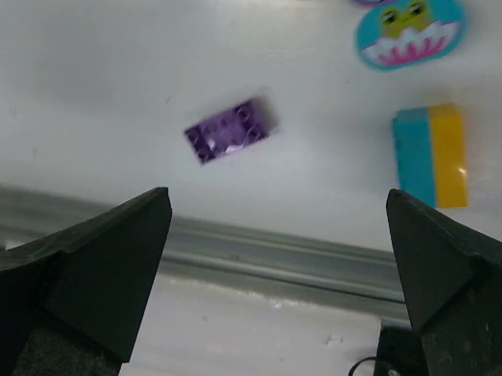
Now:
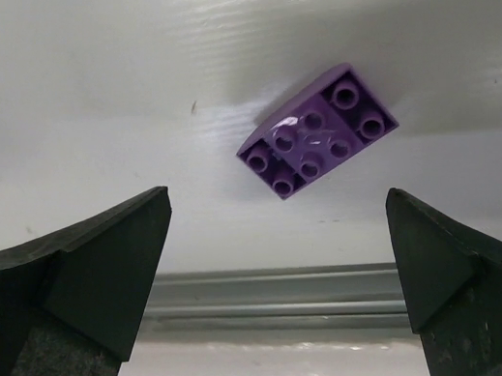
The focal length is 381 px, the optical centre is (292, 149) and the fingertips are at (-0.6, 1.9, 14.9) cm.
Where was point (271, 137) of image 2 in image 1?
[202, 126]
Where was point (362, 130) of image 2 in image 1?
[248, 134]
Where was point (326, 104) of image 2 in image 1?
[234, 116]
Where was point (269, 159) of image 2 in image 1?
[198, 138]
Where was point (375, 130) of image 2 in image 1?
[253, 136]
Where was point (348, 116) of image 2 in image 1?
[245, 125]
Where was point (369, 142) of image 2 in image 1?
[251, 142]
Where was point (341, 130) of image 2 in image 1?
[238, 131]
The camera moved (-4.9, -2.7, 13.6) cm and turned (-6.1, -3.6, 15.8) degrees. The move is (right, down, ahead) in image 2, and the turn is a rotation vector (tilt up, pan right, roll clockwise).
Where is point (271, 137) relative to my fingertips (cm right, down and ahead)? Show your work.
In image 1: (202, 126)
Lens distortion: small
Without the rotation = (202, 126) rotated by (6.1, 3.6, -15.8) degrees = (218, 108)
Disparity in x = 218 − 271 = -53 px
Pixels from centre = 218 − 292 = -74 px
Depth = (focal length × move right − pixels from centre × move ahead) / disparity = (381 × (-4.9) − (-74) × 13.6) / (-53) = (-1866.9 − (-1006.4)) / (-53) = -860.5 / (-53) = 16.2 cm
Right of the camera = (x − centre x) × depth / focal length = (271 − 292) × 16.2 / 381 = -0.9 cm
Down from the camera = (y − centre y) × depth / focal length = (137 − 149) × 16.2 / 381 = -0.5 cm
From the fingertips = (right, down, depth) − fingertips = (-0.9, -0.5, 16.2) − (-0.6, 1.9, 14.9) = (-0.3, -2.4, 1.3) cm
If I closed now, would that point be between the fingertips? no
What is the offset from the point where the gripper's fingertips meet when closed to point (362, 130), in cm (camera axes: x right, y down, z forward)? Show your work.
In image 1: (248, 134)
Lens distortion: small
Without the rotation = (248, 134) rotated by (6.1, 3.6, -15.8) degrees = (264, 103)
Disparity in x = 264 − 362 = -98 px
Pixels from centre = 264 − 292 = -28 px
Depth = (focal length × move right − pixels from centre × move ahead) / disparity = (381 × (-4.9) − (-28) × 13.6) / (-98) = (-1866.9 − (-380.8)) / (-98) = -1486.1 / (-98) = 15.2 cm
Right of the camera = (x − centre x) × depth / focal length = (362 − 292) × 15.2 / 381 = 2.8 cm
Down from the camera = (y − centre y) × depth / focal length = (130 − 149) × 15.2 / 381 = -0.8 cm
From the fingertips = (right, down, depth) − fingertips = (2.8, -0.8, 15.2) − (-0.6, 1.9, 14.9) = (3.4, -2.7, 0.3) cm
If I closed now, would that point be between the fingertips? no
